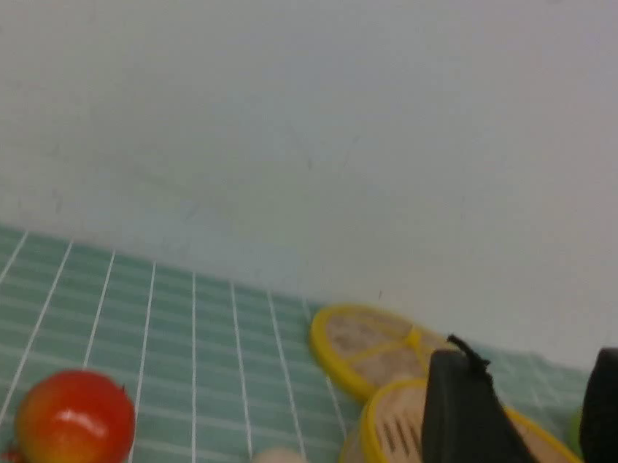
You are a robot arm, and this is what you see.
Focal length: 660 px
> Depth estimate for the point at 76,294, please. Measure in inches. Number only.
26.0
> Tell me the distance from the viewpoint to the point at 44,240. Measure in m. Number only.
0.737
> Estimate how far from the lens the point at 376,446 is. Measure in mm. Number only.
503
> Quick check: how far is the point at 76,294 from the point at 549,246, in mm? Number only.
586
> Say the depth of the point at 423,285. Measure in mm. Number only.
872
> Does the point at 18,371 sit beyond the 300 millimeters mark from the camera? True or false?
true
